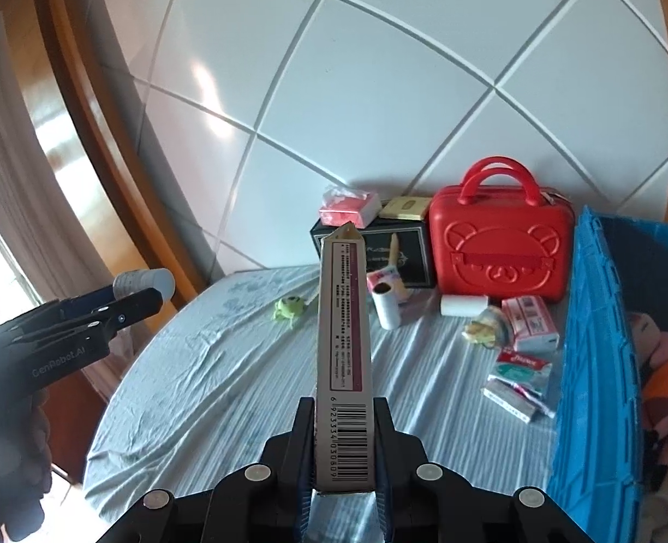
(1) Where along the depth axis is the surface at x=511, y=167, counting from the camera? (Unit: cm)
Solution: About 57.9 centimeters from the camera.
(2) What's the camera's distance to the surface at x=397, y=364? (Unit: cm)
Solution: Its depth is about 62.8 centimeters.
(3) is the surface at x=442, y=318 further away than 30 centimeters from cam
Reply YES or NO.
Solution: YES
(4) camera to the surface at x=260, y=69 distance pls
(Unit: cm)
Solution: Roughly 72.2 centimeters.
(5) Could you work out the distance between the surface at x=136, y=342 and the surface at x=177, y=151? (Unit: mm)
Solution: About 1096 millimeters apart.
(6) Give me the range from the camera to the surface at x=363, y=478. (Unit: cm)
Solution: Estimated at 8.1 centimeters.
